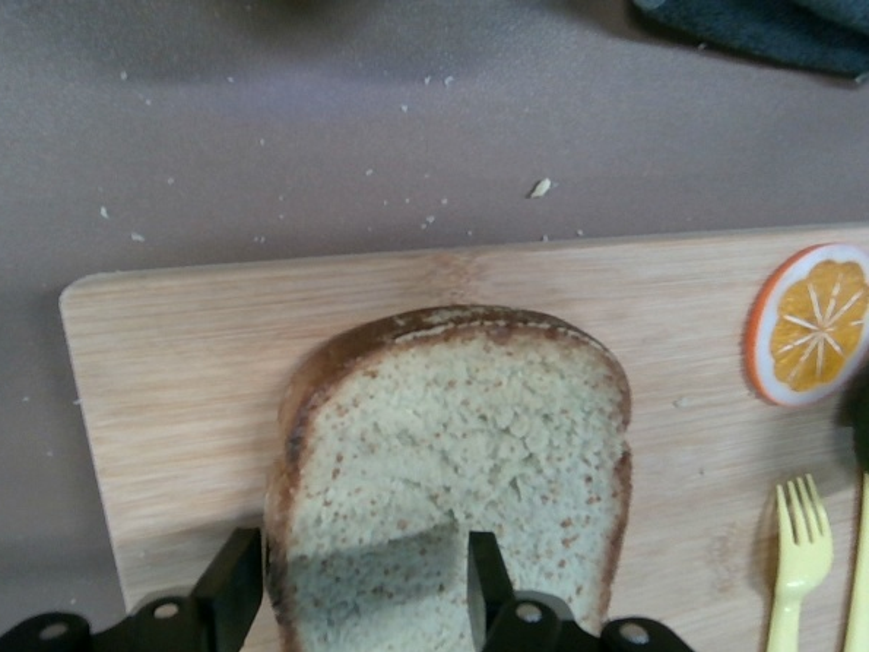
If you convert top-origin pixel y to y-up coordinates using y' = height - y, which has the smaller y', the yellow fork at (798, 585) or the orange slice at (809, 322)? The yellow fork.
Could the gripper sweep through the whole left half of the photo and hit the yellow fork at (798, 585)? No.
